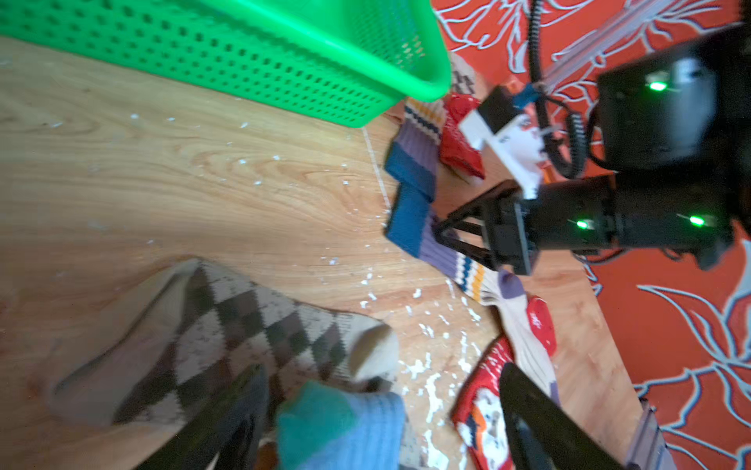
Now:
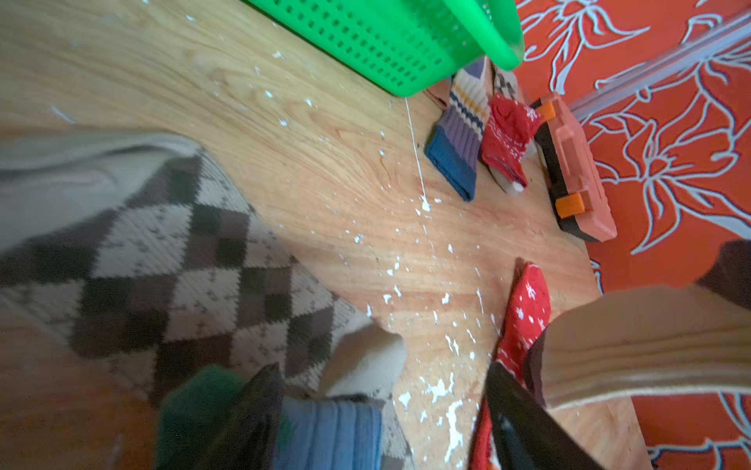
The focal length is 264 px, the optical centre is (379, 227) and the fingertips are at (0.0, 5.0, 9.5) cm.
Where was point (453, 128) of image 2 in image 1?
[409, 140]
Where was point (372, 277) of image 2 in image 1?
[349, 289]
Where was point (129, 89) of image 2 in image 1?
[137, 192]
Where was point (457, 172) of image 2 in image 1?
[416, 180]
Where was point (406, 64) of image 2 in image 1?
[353, 107]
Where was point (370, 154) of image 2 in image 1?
[335, 186]
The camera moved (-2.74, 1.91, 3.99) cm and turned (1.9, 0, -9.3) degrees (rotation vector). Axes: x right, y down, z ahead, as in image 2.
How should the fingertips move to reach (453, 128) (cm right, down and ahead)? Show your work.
In image 1: (409, 140)
Lens distortion: small
With the camera's turn undone = (409, 140) rotated by (-1.9, 0, 9.3) degrees = (422, 155)
Shift in x = 422 - 453 = -31 px
Pixels from centre = 422 - 379 = 43 px
Depth = (focal length * move right - pixels from centre * move ahead) / shift = (264 * (-2.74) - 43 * 3.99) / (-31) = (-723.36 - 171.57) / (-31) = -894.93 / (-31) = 28.9 cm
Right of the camera ≈ 8.1 cm
Down from the camera ≈ -10.2 cm
From the fingertips = (right, down, depth) - fingertips = (8.1, -10.2, 28.9) - (0.0, 5.0, 9.5) = (8.1, -15.2, 19.4) cm
If I closed now, would that point be between the fingertips? no
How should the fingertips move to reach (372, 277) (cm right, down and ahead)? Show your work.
In image 1: (349, 289)
Lens distortion: small
With the camera's turn undone = (349, 289) rotated by (-1.9, 0, 9.3) degrees = (338, 293)
Shift in x = 338 - 372 = -34 px
Pixels from centre = 338 - 379 = -41 px
Depth = (focal length * move right - pixels from centre * move ahead) / shift = (264 * (-2.74) - (-41) * 3.99) / (-34) = (-723.36 - (-163.59)) / (-34) = -559.77 / (-34) = 16.5 cm
Right of the camera ≈ -0.4 cm
Down from the camera ≈ 2.9 cm
From the fingertips = (right, down, depth) - fingertips = (-0.4, 2.9, 16.5) - (0.0, 5.0, 9.5) = (-0.4, -2.1, 7.0) cm
If I closed now, would that point be between the fingertips? no
